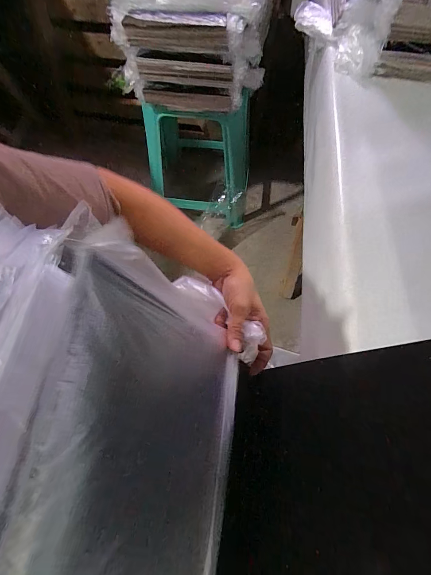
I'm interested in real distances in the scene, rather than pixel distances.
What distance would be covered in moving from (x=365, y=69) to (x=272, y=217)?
85.7 centimetres

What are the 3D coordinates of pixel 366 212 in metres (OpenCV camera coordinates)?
(0.242, -0.126, 0.467)

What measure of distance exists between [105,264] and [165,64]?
745 mm

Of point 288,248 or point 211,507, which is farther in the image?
point 288,248

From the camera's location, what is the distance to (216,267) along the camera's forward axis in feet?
1.29

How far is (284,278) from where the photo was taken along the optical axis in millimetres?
1198

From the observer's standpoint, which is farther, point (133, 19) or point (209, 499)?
point (133, 19)

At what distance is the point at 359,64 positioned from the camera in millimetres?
493

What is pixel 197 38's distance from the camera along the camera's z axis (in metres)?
0.63

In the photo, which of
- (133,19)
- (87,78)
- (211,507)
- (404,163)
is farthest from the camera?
(87,78)

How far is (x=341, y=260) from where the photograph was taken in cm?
48.3

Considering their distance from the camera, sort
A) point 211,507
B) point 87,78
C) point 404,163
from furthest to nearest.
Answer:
point 87,78, point 404,163, point 211,507

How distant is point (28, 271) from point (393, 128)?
0.56 meters

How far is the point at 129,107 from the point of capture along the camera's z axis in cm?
129.2

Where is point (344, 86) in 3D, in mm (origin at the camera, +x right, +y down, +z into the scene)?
(239, -377, 511)

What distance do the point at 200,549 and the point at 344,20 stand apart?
30.72 inches

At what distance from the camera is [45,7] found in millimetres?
963

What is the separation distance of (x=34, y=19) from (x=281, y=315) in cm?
142.7

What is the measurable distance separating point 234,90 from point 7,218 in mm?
755

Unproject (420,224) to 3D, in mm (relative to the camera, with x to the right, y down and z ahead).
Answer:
(301, -99, 433)

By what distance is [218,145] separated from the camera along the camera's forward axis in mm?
1310

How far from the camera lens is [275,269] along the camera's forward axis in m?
1.21

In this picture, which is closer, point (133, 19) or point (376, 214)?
point (376, 214)
